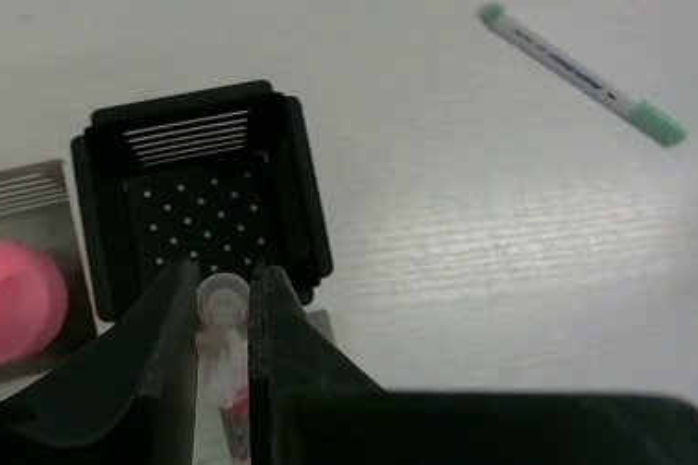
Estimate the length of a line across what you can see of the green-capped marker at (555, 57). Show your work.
Actual size ≈ 12.8 cm
Opposite edges: (480, 7), (681, 141)
Size in pixels = √((681 − 480)² + (141 − 7)²) = 242 px
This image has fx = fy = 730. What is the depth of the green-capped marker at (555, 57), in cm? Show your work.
Depth = focal length × actual size ÷ size in pixels = 730 × 12.8 ÷ 242 = 38.6 cm
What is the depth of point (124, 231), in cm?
33.1
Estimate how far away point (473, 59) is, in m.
0.386
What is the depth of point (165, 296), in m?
0.122
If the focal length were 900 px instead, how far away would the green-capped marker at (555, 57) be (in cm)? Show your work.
Depth = focal length × actual size ÷ size in pixels = 900 × 12.8 ÷ 242 = 47.6 cm
